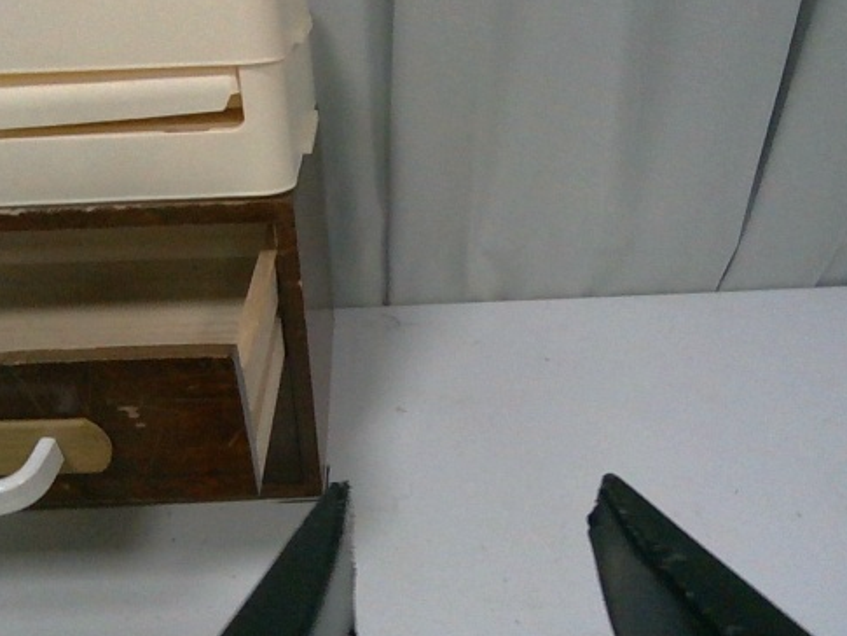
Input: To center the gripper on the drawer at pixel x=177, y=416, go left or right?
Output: left
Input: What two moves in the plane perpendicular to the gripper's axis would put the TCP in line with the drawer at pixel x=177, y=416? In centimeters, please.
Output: left 9.4, then down 10.2
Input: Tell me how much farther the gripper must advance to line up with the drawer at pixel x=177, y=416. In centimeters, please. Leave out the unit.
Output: 15.6
